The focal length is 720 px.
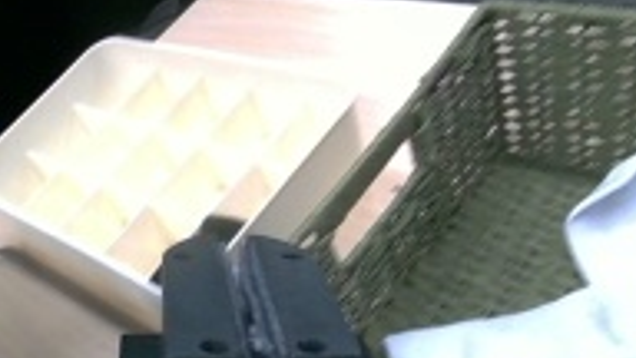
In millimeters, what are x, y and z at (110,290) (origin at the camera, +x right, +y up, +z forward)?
(-157, -84, 528)

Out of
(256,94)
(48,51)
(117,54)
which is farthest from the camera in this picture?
(48,51)

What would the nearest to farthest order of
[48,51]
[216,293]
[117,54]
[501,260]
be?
[216,293] < [501,260] < [117,54] < [48,51]

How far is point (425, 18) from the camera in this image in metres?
0.66

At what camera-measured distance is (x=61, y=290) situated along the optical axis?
1.792 feet

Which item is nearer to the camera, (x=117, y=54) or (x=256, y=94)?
(x=256, y=94)

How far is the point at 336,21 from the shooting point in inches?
27.50

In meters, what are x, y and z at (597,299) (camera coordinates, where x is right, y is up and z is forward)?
(0.144, -0.065, 0.412)

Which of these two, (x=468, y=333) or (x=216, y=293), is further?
(x=468, y=333)

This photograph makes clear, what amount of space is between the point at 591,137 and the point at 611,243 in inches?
2.74

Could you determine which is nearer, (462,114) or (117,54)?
(462,114)

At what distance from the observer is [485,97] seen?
0.48m

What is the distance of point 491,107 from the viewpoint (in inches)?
19.29

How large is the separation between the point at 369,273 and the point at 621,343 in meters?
0.13

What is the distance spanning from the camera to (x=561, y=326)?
1.326 feet

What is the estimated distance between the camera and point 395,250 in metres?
0.44

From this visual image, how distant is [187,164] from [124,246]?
84 mm

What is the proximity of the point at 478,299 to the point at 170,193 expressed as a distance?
0.23m

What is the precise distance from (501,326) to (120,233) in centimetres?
25.6

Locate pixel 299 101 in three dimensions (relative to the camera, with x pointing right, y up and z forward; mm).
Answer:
(-16, 57, 552)

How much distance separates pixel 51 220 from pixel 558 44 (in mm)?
375

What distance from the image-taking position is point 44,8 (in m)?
1.53

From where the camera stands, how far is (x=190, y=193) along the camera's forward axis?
54.7cm
